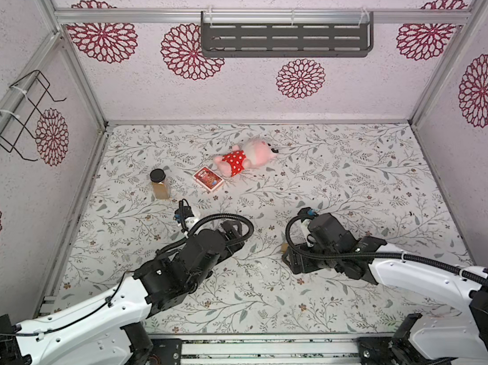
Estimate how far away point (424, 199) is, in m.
1.029
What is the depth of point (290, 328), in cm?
79.2
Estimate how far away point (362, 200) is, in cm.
102.9
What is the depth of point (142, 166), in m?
1.110
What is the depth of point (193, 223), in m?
0.973
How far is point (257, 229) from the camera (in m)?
0.961
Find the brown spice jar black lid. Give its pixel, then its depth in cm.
(160, 188), 97.4 cm
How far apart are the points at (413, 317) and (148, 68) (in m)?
1.001
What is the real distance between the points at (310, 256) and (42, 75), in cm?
81.2
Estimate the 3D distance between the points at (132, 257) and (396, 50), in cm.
101.9
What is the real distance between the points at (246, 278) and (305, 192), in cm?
33.1
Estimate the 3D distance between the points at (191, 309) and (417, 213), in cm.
70.5
